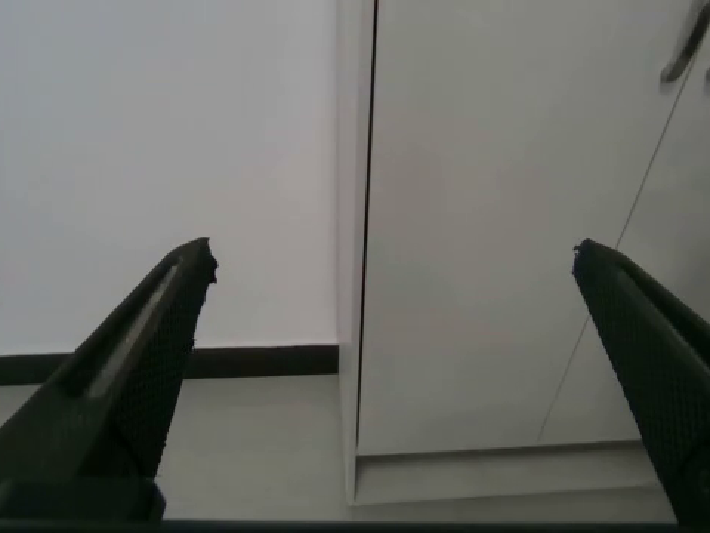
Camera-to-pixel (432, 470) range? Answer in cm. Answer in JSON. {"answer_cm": 60.4}
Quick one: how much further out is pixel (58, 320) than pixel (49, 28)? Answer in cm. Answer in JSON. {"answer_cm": 17.0}
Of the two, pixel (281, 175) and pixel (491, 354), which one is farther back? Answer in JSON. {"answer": "pixel (281, 175)"}
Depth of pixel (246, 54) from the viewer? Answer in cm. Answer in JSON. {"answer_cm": 48.8}
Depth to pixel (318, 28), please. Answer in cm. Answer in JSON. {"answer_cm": 48.1}
